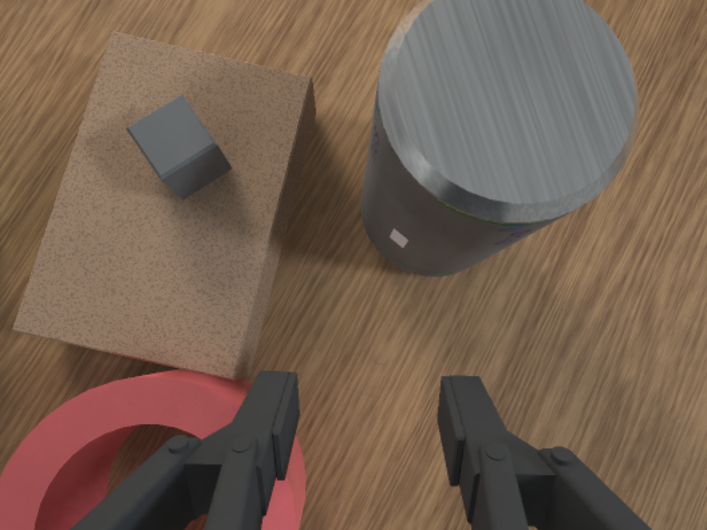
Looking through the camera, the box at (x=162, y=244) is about 18.4 centimeters away.
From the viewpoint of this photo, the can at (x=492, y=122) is 11.4 centimeters away.
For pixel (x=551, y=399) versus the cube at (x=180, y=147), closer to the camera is the cube at (x=180, y=147).
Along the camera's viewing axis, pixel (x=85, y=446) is 15.6 centimeters out.
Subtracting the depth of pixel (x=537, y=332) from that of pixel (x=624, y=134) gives -10.0 centimeters.
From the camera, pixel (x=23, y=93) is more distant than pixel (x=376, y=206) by 6.2 centimeters.
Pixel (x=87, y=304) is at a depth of 17.9 centimeters.
